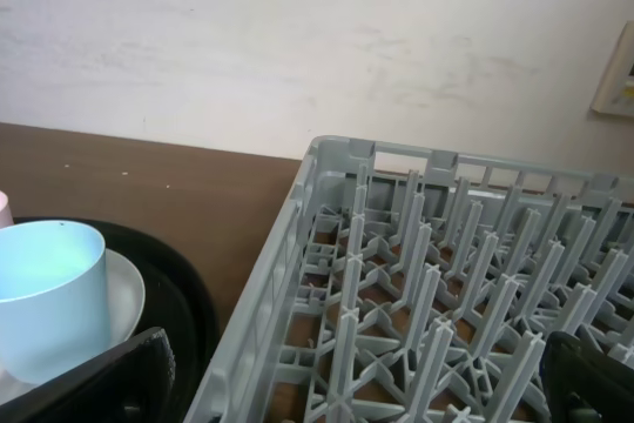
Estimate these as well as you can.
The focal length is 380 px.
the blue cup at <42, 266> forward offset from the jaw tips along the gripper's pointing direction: 14.4 centimetres
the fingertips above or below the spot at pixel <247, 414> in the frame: Above
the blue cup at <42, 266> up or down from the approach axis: Down
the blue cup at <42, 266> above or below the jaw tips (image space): Above
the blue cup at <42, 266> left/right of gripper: Left
